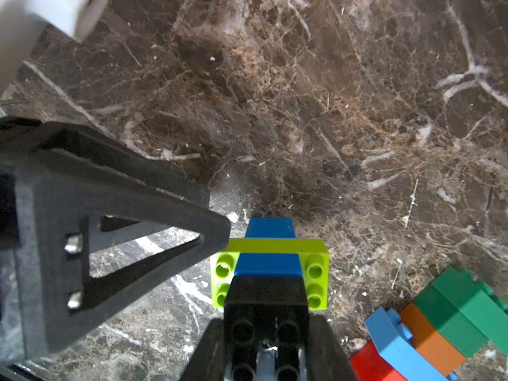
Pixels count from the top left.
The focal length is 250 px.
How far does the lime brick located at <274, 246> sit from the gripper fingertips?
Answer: 4.7 cm
